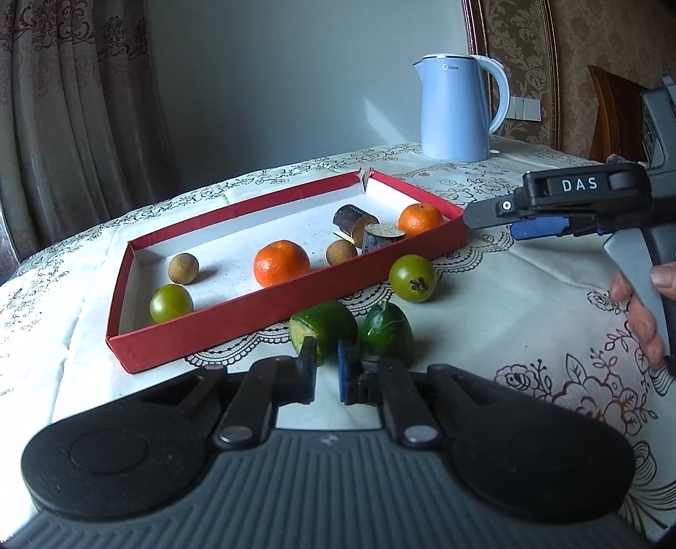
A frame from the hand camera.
1. Going straight to the light blue electric kettle from the green fruit at x=172, y=302, does the wrist move toward the image's right or left side?
Right.
2. To find the green fruit at x=172, y=302 in the image after spotting the light blue electric kettle, should I look right or left?
Left.
